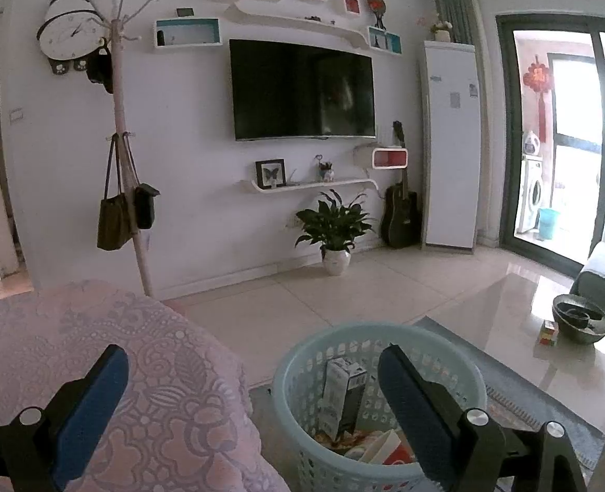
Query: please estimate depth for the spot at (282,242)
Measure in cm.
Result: About 206.1 centimetres.
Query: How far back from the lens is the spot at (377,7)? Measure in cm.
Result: About 191.1 centimetres.
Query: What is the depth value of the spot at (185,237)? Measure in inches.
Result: About 68.1 inches.
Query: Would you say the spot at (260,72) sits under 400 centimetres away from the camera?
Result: Yes.
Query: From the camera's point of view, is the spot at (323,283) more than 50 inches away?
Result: Yes.
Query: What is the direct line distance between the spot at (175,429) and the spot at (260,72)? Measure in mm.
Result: About 1838 millimetres.
